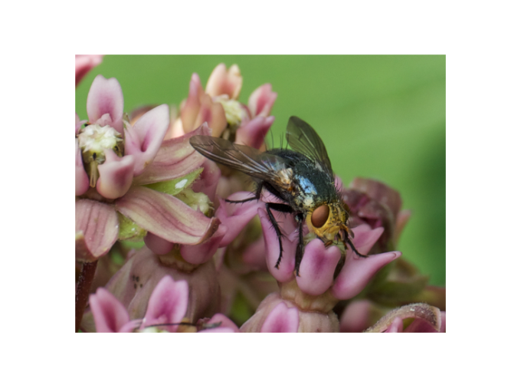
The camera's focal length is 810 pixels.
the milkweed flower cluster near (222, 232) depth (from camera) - 4.6cm
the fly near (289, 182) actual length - 1.3cm
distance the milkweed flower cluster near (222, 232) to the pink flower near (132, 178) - 0.6cm
